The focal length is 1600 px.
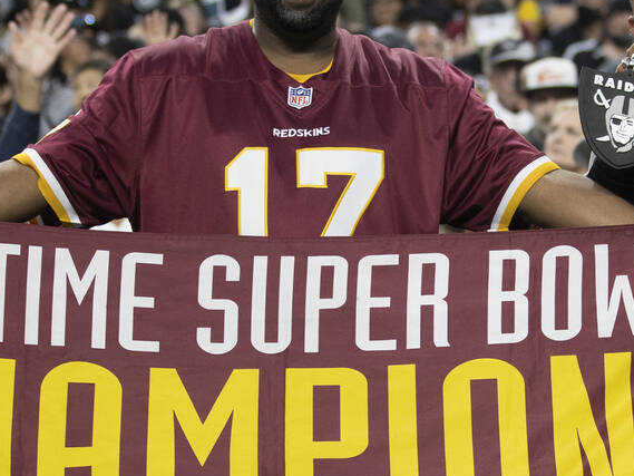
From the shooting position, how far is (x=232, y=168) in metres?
4.06

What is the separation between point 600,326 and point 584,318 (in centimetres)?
4

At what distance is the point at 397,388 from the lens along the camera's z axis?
3777 millimetres

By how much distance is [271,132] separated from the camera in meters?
4.09

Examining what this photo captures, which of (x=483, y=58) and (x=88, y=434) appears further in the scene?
(x=483, y=58)

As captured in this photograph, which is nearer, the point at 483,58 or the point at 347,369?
the point at 347,369

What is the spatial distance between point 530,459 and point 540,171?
0.80 metres

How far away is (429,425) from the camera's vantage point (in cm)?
375

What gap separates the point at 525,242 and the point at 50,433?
1.21 meters

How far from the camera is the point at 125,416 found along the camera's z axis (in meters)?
3.77

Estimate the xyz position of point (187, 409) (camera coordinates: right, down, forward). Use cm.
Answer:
(-30, 40, 376)

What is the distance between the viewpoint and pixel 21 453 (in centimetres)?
374

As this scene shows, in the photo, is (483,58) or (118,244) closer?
(118,244)

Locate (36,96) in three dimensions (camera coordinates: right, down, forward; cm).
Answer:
(-111, -56, 639)

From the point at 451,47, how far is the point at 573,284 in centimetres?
766

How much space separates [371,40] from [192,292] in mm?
975

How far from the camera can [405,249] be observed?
12.6 feet

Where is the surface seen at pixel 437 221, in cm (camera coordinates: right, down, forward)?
(31, -4, 412)

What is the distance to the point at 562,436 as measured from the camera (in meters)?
3.74

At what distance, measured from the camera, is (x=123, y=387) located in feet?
12.4

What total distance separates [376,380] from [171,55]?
104cm
